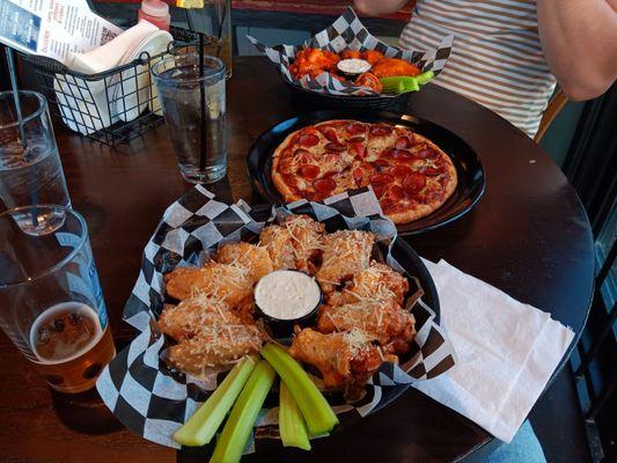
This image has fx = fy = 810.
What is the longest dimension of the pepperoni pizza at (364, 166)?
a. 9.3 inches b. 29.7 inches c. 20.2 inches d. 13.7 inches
a
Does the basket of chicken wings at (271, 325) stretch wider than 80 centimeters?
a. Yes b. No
b
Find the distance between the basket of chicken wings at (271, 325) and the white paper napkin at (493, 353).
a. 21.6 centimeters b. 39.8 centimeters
a
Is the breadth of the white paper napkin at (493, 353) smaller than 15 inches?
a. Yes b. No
a
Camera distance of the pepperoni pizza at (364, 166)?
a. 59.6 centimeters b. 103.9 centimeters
b
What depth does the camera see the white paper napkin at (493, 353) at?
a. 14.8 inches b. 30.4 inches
b
